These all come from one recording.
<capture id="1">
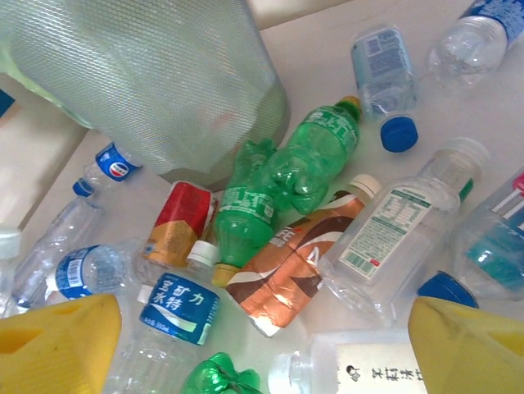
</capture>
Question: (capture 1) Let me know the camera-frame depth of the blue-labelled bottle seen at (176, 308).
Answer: 27.2 centimetres.

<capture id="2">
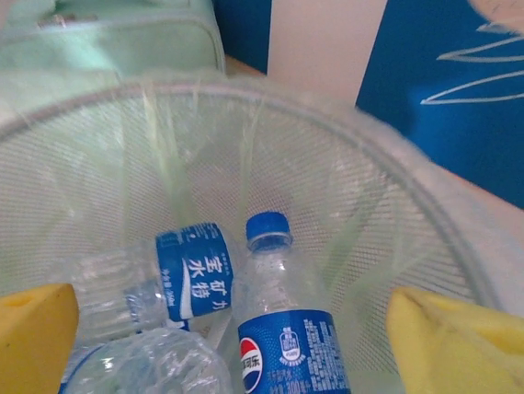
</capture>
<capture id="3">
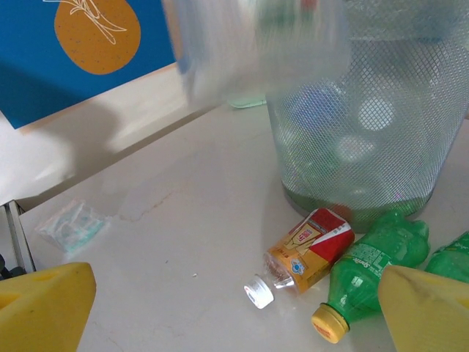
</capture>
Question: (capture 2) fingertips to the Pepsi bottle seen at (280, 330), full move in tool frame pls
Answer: 2.6 centimetres to the right, 8.5 centimetres down, 6.2 centimetres forward.

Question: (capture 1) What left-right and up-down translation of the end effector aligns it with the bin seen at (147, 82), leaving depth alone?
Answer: 10.4 centimetres to the left, 3.5 centimetres up.

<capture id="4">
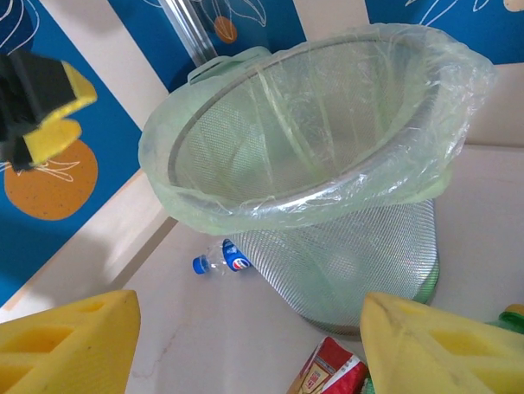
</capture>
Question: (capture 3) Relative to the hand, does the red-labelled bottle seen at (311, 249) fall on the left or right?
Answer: Right.

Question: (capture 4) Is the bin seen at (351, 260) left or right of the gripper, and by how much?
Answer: 8.9 centimetres to the right.

